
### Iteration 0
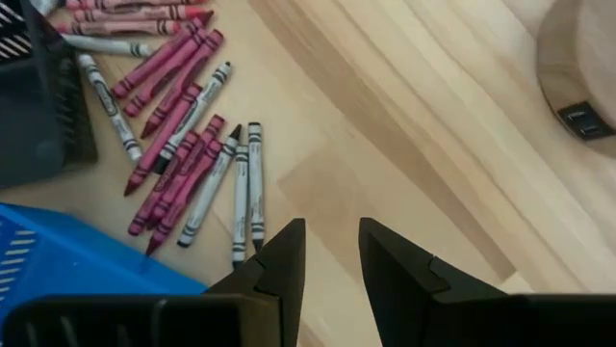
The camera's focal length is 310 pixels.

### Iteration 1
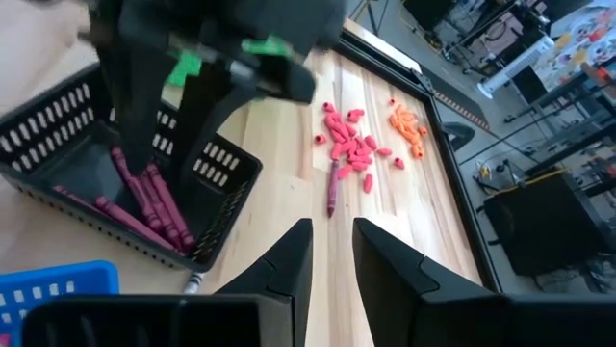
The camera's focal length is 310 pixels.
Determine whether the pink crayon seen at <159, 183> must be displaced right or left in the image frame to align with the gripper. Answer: right
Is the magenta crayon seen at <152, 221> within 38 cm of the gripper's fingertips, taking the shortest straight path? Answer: yep
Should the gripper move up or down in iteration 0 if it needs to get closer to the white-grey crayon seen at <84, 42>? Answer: up
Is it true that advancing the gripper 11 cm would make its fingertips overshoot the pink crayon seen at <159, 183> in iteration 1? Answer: nope
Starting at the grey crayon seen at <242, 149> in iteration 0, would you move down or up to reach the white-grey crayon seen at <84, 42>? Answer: up
